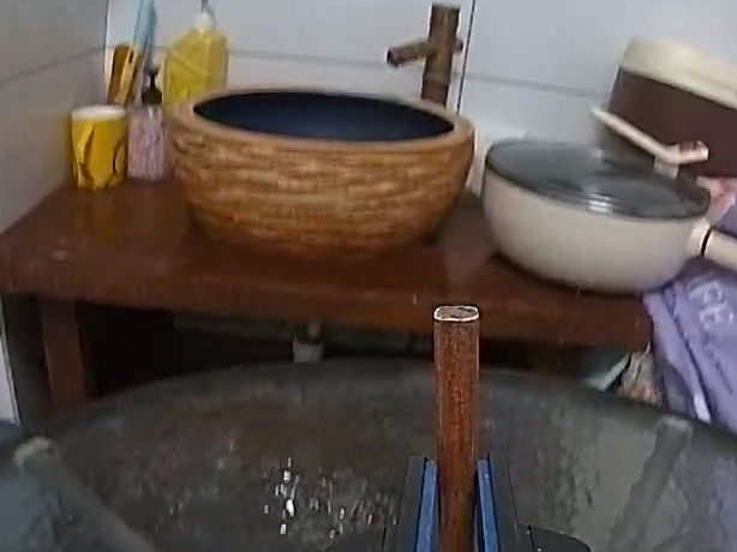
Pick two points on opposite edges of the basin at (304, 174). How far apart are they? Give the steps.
True size ≈ 34.6 cm
Edge pixels: (170, 160), (462, 188)
Size in the image = sqrt((462 - 170)^2 + (188 - 160)^2) = 293 px
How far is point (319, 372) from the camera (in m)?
0.626
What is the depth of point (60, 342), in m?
0.787
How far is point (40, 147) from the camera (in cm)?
87.9
